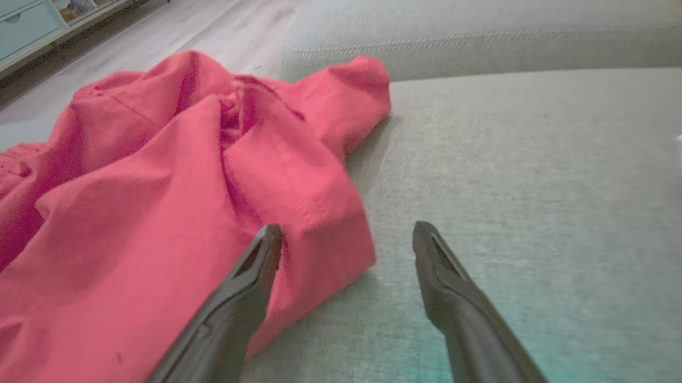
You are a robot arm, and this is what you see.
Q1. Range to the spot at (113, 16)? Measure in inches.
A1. Approx. 101.4 in

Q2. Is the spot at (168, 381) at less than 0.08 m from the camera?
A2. Yes

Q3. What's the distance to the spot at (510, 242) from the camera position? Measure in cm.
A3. Approx. 13.1 cm

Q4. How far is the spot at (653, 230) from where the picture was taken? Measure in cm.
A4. Approx. 12.5 cm

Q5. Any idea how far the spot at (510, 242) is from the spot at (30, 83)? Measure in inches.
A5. Approx. 96.9 in

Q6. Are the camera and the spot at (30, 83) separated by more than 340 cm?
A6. No

